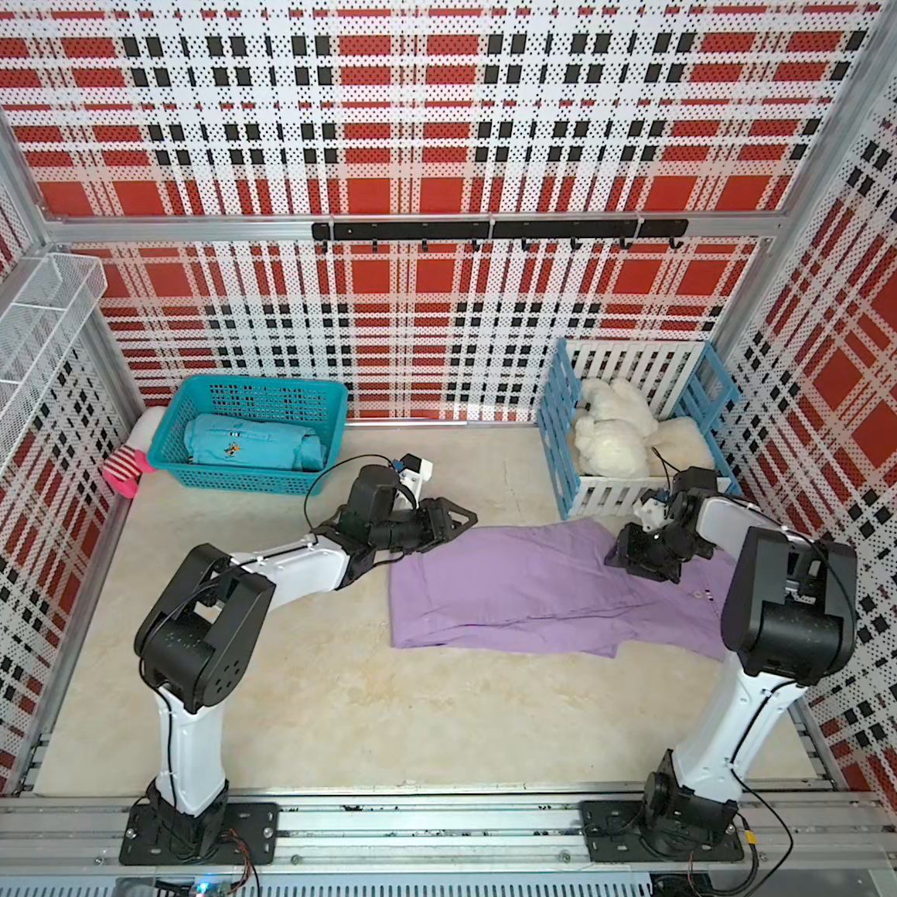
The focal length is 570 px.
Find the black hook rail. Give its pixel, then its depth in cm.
(627, 230), 90.0 cm
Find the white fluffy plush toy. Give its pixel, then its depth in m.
(616, 422), 1.018 m
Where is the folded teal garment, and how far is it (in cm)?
(210, 440), 110.0 cm
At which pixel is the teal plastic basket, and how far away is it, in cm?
(263, 435), 109.7 cm
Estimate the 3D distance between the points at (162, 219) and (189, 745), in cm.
78.4
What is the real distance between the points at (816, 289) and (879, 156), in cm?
18.1
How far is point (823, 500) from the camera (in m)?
0.868
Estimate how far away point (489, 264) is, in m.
0.997
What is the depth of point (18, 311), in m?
0.803
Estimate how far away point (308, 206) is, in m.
0.912
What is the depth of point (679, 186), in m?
0.882
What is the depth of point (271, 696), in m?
0.872
